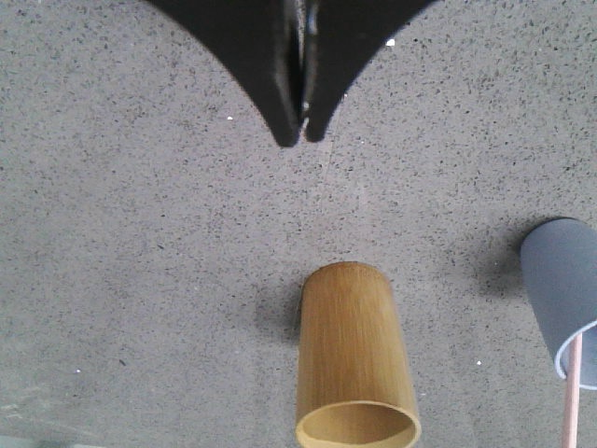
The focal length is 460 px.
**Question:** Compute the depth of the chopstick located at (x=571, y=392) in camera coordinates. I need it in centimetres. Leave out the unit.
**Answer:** 29.0

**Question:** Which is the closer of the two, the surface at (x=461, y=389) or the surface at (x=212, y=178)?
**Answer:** surface at (x=212, y=178)

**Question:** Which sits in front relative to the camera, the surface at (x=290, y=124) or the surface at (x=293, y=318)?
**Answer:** surface at (x=290, y=124)

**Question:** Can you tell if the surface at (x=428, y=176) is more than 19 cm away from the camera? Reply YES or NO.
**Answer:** YES

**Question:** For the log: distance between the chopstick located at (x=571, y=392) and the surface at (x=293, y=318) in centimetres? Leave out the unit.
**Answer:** 22.7

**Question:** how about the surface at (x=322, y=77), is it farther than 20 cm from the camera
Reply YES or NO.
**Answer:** NO

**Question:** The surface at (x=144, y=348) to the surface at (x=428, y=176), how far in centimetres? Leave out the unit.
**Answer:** 32.6

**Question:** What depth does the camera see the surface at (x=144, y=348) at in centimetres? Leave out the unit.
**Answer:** 46.8

